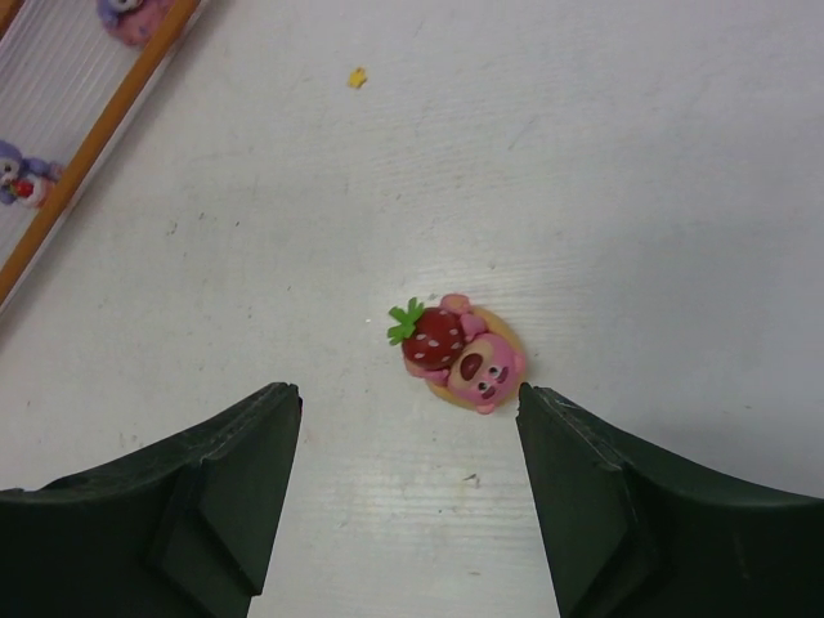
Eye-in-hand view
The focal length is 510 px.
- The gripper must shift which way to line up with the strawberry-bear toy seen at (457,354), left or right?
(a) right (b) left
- (a)
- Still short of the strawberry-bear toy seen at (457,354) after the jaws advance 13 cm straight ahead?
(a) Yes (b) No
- (b)
